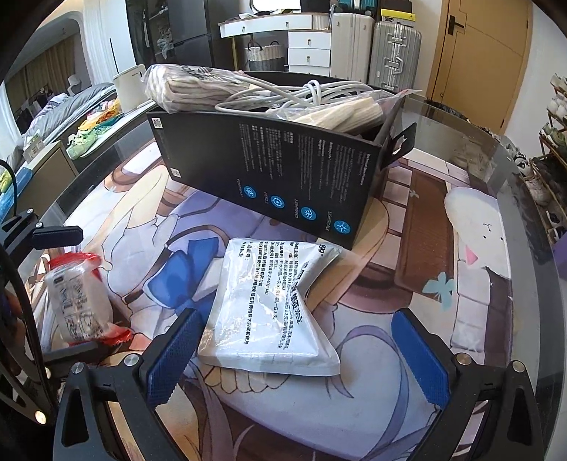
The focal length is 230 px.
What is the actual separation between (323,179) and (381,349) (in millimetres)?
93

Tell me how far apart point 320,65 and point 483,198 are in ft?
5.919

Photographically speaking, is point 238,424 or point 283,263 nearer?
point 238,424

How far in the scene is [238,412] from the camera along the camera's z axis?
0.267 ft

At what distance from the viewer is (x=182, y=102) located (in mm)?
119

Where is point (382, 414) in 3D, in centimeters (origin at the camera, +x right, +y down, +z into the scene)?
(4.7, 8.9, 7.5)

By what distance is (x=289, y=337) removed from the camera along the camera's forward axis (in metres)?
0.095

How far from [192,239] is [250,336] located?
0.082m

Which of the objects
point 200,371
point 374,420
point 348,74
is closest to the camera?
point 374,420

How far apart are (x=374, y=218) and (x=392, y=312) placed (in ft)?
0.230

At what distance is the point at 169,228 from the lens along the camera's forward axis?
6.23 inches

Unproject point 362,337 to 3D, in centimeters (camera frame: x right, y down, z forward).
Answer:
(4.0, 5.5, 10.3)

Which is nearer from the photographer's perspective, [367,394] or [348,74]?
[367,394]

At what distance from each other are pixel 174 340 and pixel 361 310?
0.094 metres

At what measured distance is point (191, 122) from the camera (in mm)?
126

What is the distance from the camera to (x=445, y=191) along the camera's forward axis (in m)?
0.174

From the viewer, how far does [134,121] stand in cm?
71.7

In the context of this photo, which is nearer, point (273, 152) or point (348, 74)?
point (273, 152)

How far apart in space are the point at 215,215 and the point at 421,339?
0.493 ft

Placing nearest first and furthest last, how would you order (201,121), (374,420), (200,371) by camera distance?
(374,420)
(200,371)
(201,121)

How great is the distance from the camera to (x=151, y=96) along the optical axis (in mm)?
119

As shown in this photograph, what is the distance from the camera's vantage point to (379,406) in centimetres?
7.8

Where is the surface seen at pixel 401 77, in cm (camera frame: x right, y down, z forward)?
(82.8, -114.7, 121.9)
